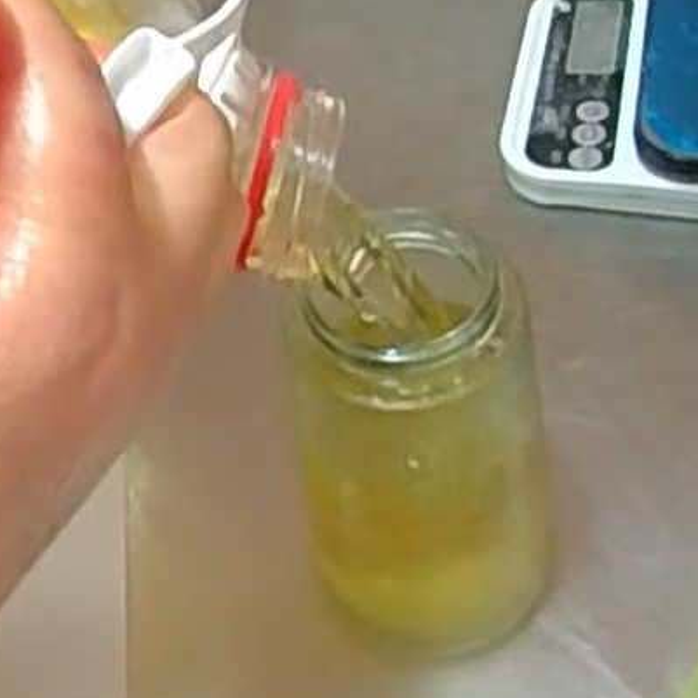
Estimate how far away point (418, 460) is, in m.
0.337
